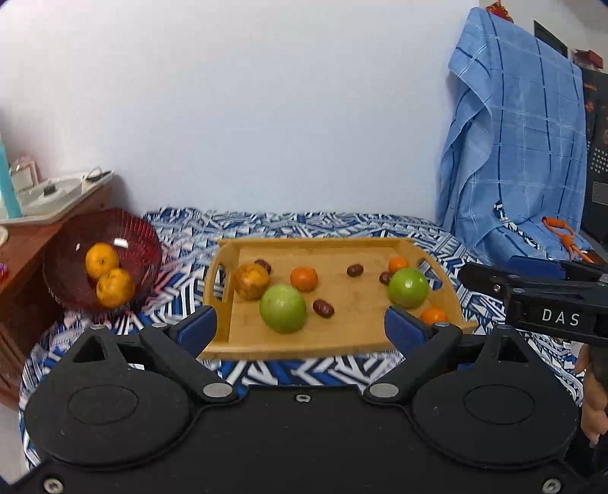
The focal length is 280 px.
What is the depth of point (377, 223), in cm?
70.3
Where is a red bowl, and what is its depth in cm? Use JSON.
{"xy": [133, 239], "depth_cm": 44.6}
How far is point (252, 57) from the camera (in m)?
0.572
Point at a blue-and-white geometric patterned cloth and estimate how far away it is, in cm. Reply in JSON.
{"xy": [189, 234], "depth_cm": 58.7}
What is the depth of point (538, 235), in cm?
57.6
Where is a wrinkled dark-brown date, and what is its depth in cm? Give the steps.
Location: (322, 307)
Endpoints: (313, 301), (332, 315)
Apparent span = √((332 - 313)² + (315 - 301)²) = 24 px
Real span ≈ 3.1 cm
Depth = focal length × real span / apparent span = 280 × 3.1 / 24 = 36.2 cm
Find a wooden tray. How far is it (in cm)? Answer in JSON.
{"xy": [360, 301], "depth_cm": 40.7}
